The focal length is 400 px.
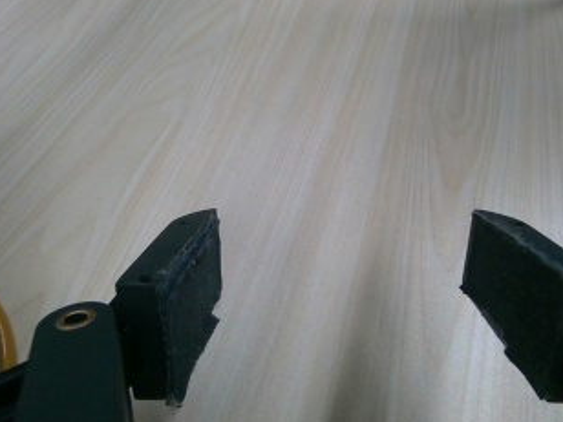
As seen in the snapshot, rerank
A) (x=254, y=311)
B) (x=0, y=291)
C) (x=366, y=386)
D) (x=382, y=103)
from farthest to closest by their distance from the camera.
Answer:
1. (x=382, y=103)
2. (x=0, y=291)
3. (x=254, y=311)
4. (x=366, y=386)

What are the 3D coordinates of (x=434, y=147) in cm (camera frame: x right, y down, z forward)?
(8.0, -3.4, 20.3)

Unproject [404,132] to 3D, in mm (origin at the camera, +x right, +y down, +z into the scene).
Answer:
(67, -43, 211)

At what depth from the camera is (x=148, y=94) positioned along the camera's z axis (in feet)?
0.83

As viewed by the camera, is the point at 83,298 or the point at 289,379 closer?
the point at 289,379

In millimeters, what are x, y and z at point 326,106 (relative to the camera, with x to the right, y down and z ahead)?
(26, -60, 229)

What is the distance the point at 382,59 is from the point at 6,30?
0.28m

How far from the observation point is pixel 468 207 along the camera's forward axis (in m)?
0.18

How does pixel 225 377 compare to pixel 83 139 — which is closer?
pixel 225 377

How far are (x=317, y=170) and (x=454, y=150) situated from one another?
7.2 cm

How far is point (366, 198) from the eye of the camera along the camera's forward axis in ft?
0.62

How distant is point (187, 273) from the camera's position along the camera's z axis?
3.22 inches

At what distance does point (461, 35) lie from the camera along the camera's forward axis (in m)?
0.25

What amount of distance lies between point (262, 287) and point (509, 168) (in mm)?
134

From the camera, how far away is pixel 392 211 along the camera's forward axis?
0.18 m

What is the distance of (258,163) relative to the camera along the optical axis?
21.1 centimetres

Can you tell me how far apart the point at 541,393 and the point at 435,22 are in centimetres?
25.9

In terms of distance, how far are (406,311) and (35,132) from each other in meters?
0.23

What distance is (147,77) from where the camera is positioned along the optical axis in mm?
263

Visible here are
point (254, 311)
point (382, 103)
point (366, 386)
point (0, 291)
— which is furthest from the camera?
point (382, 103)

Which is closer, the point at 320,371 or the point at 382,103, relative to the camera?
the point at 320,371

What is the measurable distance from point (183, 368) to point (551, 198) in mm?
181

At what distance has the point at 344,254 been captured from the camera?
0.17 metres
